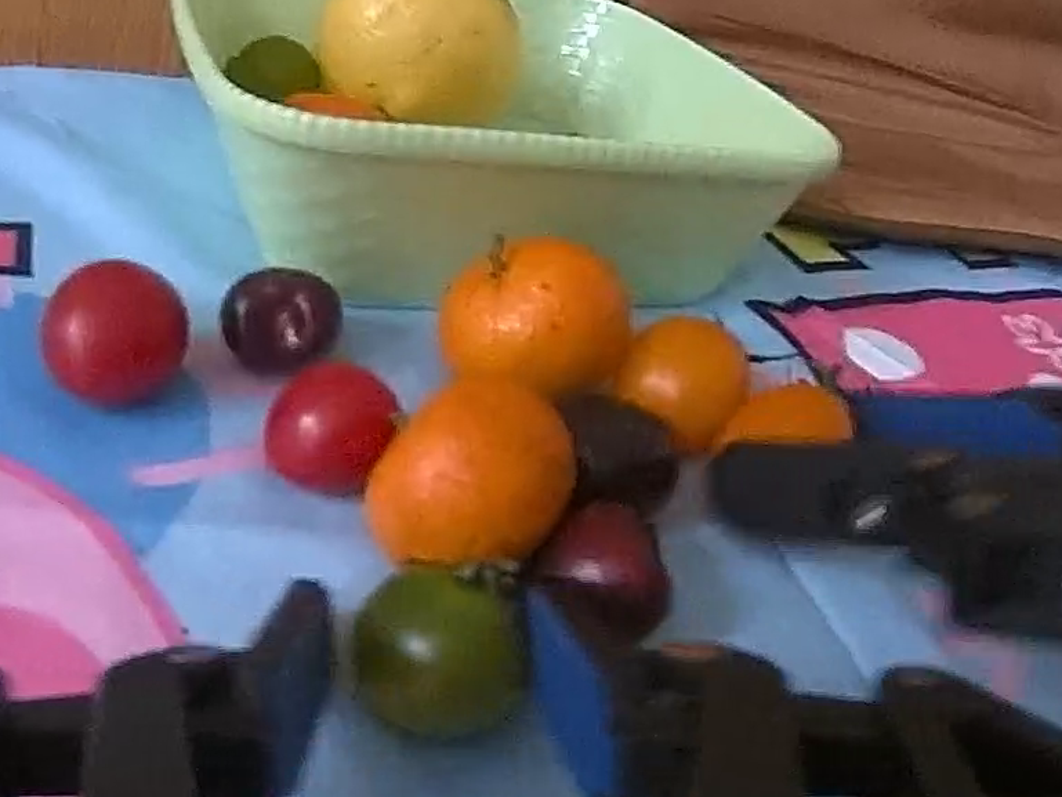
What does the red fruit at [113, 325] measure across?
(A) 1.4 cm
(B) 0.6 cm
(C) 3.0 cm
C
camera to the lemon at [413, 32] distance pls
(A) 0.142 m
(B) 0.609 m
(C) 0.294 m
C
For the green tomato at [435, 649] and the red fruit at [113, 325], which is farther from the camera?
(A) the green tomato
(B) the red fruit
B
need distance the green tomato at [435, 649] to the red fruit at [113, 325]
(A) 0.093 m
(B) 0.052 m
A
